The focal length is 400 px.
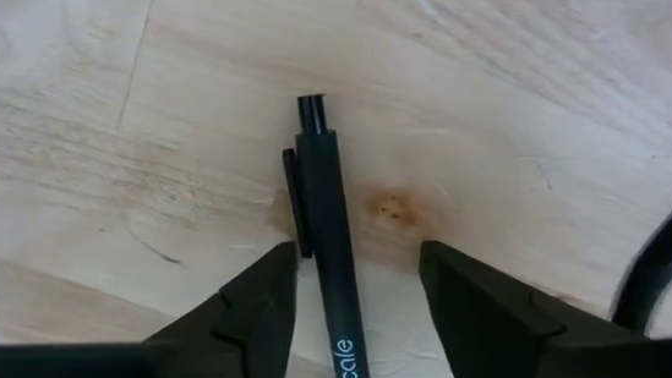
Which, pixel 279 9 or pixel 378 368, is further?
pixel 378 368

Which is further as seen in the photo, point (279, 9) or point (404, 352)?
point (404, 352)

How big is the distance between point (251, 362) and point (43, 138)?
0.284ft

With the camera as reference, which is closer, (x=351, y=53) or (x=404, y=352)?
(x=351, y=53)

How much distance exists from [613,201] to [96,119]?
13.9cm

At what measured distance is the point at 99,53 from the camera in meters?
0.097

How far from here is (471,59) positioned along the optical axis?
0.099 meters

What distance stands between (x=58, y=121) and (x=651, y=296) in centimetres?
17.1

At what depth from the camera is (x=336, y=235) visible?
0.103m

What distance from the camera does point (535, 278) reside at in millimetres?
114

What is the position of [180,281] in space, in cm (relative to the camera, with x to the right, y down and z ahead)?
(-4.5, 2.7, 11.3)

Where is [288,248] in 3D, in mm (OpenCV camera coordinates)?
(-12, 15, 99)

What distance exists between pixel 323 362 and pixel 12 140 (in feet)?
0.351

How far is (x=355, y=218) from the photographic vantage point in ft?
0.356

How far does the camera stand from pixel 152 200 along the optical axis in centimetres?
10.6

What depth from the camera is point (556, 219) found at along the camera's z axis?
109 mm

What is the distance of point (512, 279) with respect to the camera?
8.0cm

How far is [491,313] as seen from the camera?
72 mm

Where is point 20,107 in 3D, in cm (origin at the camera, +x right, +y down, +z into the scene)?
(-8.3, -2.2, 9.9)

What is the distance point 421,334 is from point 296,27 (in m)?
0.092
